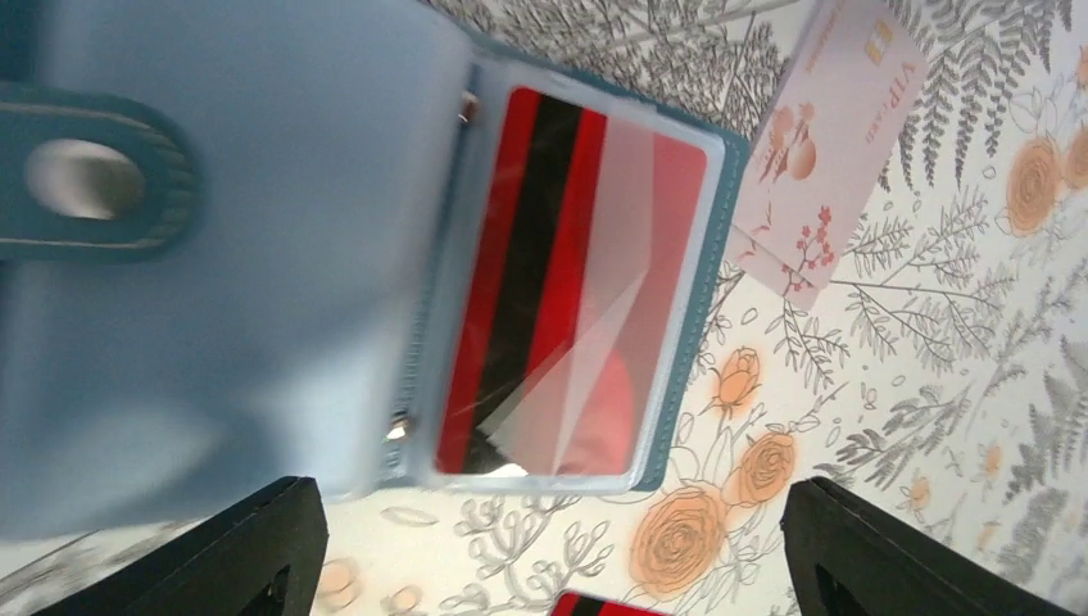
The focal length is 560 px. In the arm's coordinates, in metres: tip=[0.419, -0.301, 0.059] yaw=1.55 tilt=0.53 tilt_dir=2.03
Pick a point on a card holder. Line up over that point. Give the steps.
Card holder: at (221, 366)
Going straight down, the gripper lands at: (486, 433)
Gap right in the picture ≈ -0.050 m
Gap up in the picture ≈ 0.025 m
Picture right, in the arm's axes = (cos(yaw), sin(yaw)) = (cos(1.55), sin(1.55)) = (0.021, 1.000)
Picture up, in the arm's axes = (-sin(yaw), cos(yaw)) = (-1.000, 0.021)
Move = gap right * picture right + gap up * picture up = -0.050 * (0.021, 1.000) + 0.025 * (-1.000, 0.021) = (-0.026, -0.049) m
New position = tip + move = (0.419, -0.301) + (-0.026, -0.049) = (0.393, -0.350) m
Length of the move = sqrt((-0.026)^2 + (-0.049)^2) = 0.055 m
Lined up to begin with (within 0.02 m)? 0.055 >= 0.02, so no
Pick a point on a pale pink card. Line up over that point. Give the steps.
Pale pink card: at (855, 77)
Going straight down, the gripper lands at: (486, 433)
Gap right in the picture ≈ 0.129 m
Gap up in the picture ≈ 0.087 m
Picture right, in the arm's axes = (cos(yaw), sin(yaw)) = (cos(1.55), sin(1.55)) = (0.021, 1.000)
Picture up, in the arm's axes = (-sin(yaw), cos(yaw)) = (-1.000, 0.021)
Move = gap right * picture right + gap up * picture up = 0.129 * (0.021, 1.000) + 0.087 * (-1.000, 0.021) = (-0.084, 0.131) m
New position = tip + move = (0.419, -0.301) + (-0.084, 0.131) = (0.335, -0.170) m
Length of the move = sqrt((-0.084)^2 + 0.131^2) = 0.156 m
Lined up to begin with (within 0.02 m)? 0.156 >= 0.02, so no
